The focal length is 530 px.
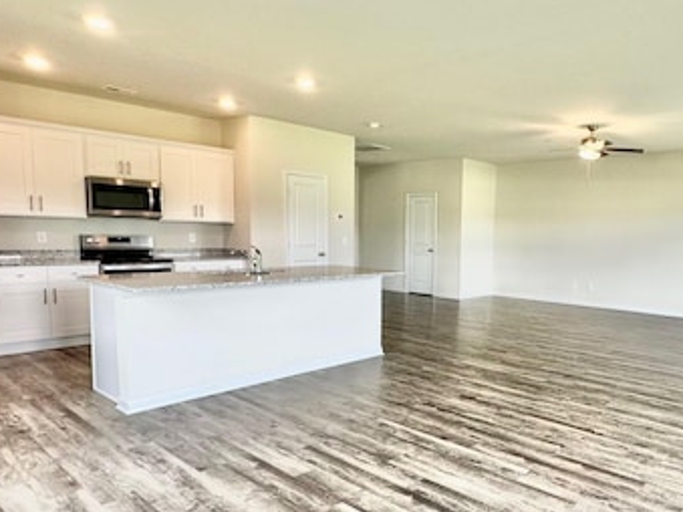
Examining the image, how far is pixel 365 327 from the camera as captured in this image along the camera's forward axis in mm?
5427

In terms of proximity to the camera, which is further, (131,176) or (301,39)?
(131,176)

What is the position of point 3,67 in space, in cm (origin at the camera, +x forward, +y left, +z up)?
(568, 291, 166)

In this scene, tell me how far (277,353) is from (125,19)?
2.68 metres

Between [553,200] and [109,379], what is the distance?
24.3 ft

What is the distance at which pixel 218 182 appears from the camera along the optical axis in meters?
7.21

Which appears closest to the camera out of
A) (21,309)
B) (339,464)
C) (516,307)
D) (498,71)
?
(339,464)

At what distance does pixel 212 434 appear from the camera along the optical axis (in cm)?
358

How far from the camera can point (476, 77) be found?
4.50 metres

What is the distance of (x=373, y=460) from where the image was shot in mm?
3023

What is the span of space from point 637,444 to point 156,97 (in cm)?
583

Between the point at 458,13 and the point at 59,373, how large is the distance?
441 centimetres

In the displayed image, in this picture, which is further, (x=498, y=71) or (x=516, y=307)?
(x=516, y=307)

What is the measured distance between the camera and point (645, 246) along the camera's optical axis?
770 cm

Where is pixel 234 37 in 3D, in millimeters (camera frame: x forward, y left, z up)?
(4129, 683, 1536)

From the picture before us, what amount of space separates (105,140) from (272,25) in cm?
331

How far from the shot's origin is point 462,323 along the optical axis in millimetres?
7174

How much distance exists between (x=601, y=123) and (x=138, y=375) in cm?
536

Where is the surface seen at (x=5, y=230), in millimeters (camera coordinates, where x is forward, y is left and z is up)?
(6275, 3258, 215)

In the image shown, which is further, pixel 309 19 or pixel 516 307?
pixel 516 307

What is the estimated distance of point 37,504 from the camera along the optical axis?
2.80 metres

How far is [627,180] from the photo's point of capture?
7.91 meters

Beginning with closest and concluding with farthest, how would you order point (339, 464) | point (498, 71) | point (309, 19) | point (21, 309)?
point (339, 464)
point (309, 19)
point (498, 71)
point (21, 309)
